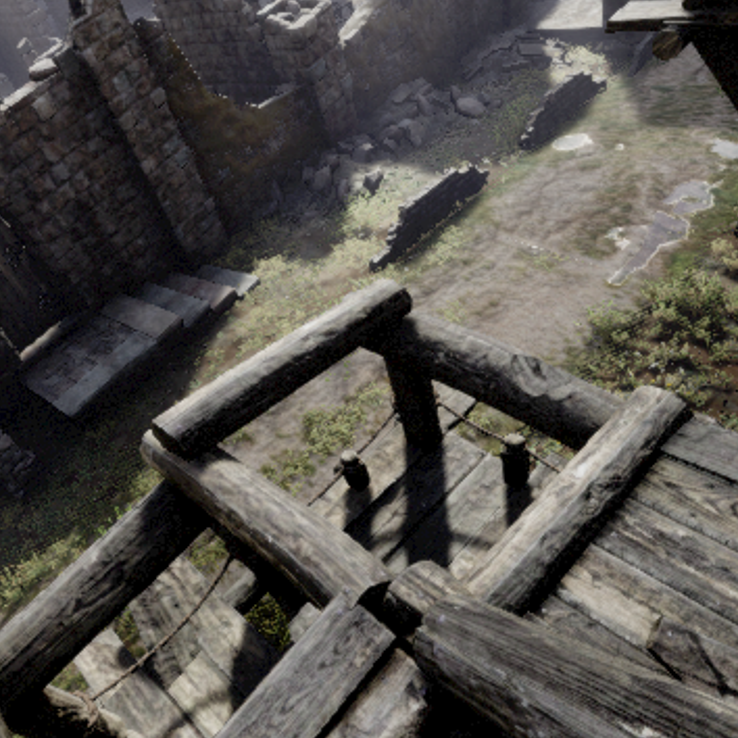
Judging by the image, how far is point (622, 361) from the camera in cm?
1177

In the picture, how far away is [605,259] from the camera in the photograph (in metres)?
13.5

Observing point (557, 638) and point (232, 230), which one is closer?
point (557, 638)

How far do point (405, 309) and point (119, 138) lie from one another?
35.9 feet

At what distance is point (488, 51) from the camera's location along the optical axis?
22.4m

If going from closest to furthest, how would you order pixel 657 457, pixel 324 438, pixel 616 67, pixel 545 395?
pixel 657 457, pixel 545 395, pixel 324 438, pixel 616 67

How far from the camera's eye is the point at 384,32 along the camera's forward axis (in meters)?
19.6

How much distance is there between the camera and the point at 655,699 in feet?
7.58

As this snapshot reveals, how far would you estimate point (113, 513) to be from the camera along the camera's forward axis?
11.3 meters

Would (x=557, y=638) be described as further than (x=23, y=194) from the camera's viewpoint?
No

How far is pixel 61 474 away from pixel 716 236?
44.1 feet

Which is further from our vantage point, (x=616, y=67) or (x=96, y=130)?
(x=616, y=67)

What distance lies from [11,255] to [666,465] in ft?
43.5

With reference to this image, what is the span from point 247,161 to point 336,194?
2489 mm

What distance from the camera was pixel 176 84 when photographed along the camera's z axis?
48.3 ft

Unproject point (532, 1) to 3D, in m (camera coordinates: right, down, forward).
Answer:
(5.65, -13.15, 25.00)

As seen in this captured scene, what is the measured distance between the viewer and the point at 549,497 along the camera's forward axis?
13.2 ft

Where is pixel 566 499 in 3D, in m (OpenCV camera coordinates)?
(1.08, 0.74, 3.99)

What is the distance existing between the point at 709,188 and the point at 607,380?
5709mm

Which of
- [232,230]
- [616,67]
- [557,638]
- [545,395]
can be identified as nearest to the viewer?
[557,638]

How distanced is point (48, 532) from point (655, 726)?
38.0 feet

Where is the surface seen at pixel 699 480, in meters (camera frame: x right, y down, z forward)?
(1.89, 0.66, 4.25)

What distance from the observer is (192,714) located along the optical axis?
6173 millimetres
